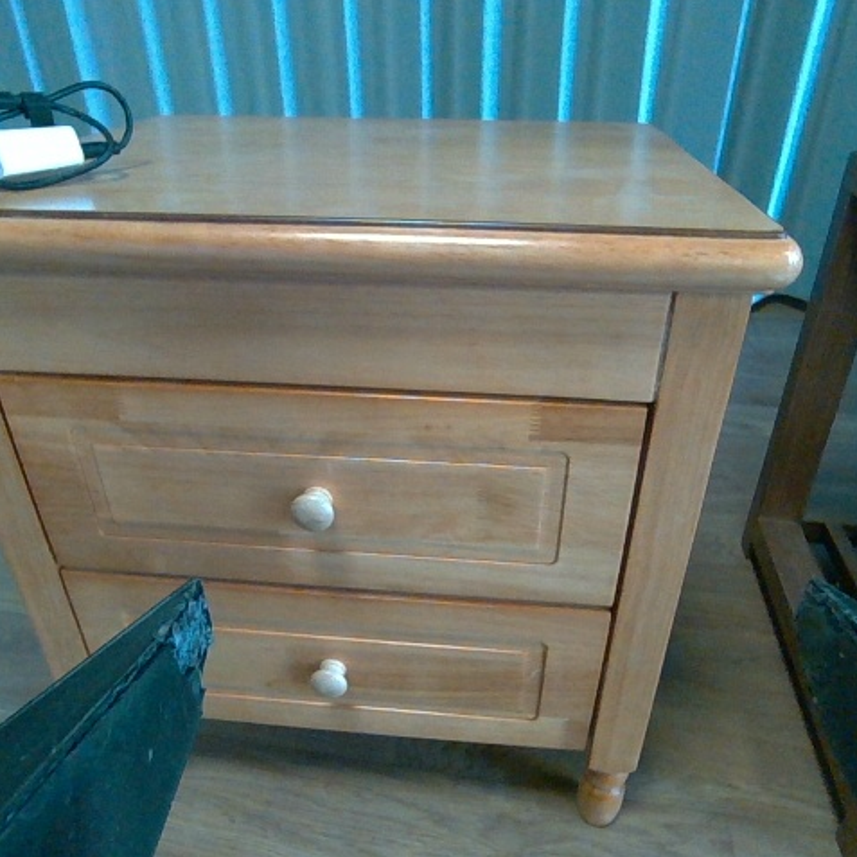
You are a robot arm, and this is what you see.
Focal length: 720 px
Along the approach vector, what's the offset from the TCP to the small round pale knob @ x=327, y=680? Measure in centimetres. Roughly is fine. 27
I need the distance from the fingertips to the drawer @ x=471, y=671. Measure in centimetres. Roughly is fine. 43
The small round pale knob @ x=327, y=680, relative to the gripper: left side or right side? left
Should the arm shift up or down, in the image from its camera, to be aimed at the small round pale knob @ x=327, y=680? down
